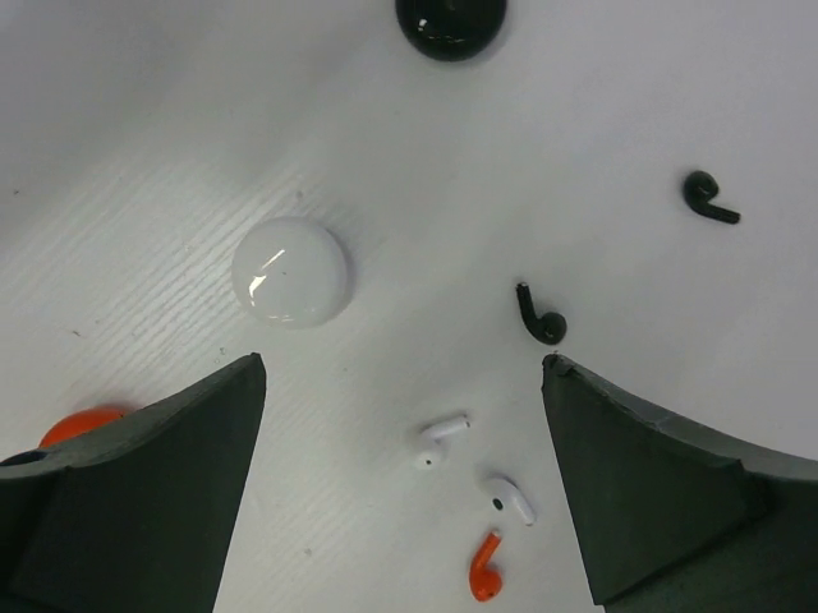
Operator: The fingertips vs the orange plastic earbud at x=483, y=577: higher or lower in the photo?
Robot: Higher
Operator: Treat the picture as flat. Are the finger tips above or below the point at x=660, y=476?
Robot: Above
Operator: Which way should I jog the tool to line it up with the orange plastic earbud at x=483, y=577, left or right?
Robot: Right
